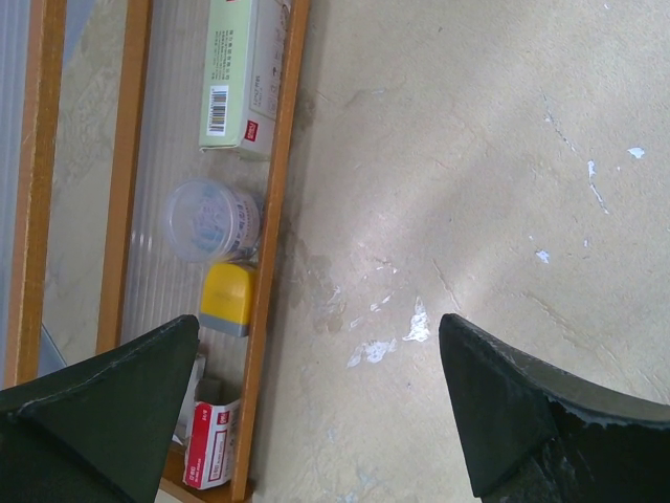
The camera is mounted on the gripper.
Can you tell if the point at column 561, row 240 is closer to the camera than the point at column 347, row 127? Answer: Yep
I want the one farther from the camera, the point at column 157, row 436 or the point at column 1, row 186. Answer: The farther one is the point at column 1, row 186.
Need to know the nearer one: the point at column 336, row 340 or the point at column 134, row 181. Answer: the point at column 336, row 340
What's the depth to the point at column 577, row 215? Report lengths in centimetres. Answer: 22.8 centimeters, roughly.
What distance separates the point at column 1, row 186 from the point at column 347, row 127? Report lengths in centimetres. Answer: Around 20.5 centimeters, point to point.
